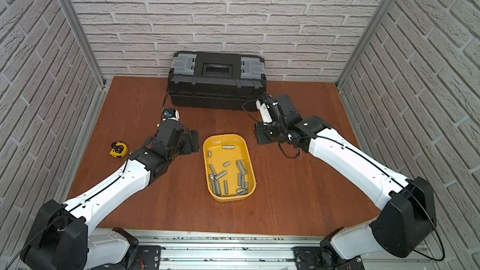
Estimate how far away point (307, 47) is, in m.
1.125
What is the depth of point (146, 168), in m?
0.571
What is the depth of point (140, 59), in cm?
117.3
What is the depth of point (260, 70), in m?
1.040
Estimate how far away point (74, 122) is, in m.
1.042
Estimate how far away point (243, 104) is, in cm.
70.6
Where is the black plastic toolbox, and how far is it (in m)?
(201, 80), 1.005 m
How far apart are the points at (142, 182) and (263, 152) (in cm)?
56.8
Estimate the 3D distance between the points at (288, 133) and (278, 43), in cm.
62.8
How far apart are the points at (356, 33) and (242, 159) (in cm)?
72.3
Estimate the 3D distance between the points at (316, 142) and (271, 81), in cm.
73.8
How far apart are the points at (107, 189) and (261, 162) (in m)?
0.618
